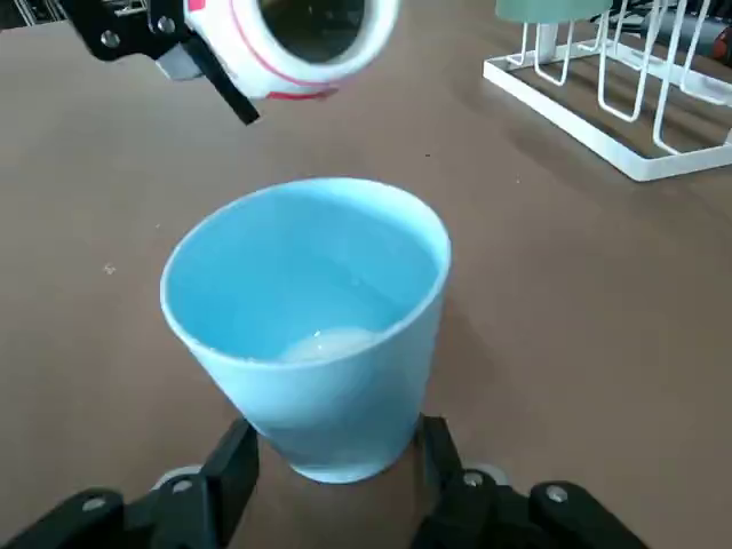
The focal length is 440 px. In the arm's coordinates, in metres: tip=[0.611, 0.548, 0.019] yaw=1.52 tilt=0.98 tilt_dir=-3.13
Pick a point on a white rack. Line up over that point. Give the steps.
White rack: at (700, 86)
Where the gripper would land: (348, 450)
Offset right in the image: about 0.273 m
Offset up in the image: about 0.278 m
Image right, in the arm's axes = (cos(yaw), sin(yaw)) = (cos(1.52), sin(1.52)) = (0.051, 0.999)
Image up, in the arm's axes = (-sin(yaw), cos(yaw)) = (-0.999, 0.051)
Move = offset right * image right + offset up * image up = 0.273 * (0.051, 0.999) + 0.278 * (-0.999, 0.051) = (-0.264, 0.287) m
Target = tip + move = (0.611, 0.548) + (-0.264, 0.287) = (0.347, 0.835) m
Distance to move = sqrt((-0.264)^2 + 0.287^2) = 0.390 m
Lined up to begin with (within 0.02 m)? 0.390 >= 0.02, so no
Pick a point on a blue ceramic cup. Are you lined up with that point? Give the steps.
Blue ceramic cup: at (301, 292)
Where the gripper would land: (348, 450)
Offset right in the image: about -0.012 m
Offset up in the image: about 0.035 m
Image right, in the arm's axes = (cos(yaw), sin(yaw)) = (cos(1.52), sin(1.52)) = (0.051, 0.999)
Image up, in the arm's axes = (-sin(yaw), cos(yaw)) = (-0.999, 0.051)
Move = offset right * image right + offset up * image up = -0.012 * (0.051, 0.999) + 0.035 * (-0.999, 0.051) = (-0.036, -0.010) m
Target = tip + move = (0.611, 0.548) + (-0.036, -0.010) = (0.575, 0.538) m
Distance to move = sqrt((-0.036)^2 + (-0.010)^2) = 0.037 m
Lined up (within 0.02 m)? 0.037 >= 0.02, so no
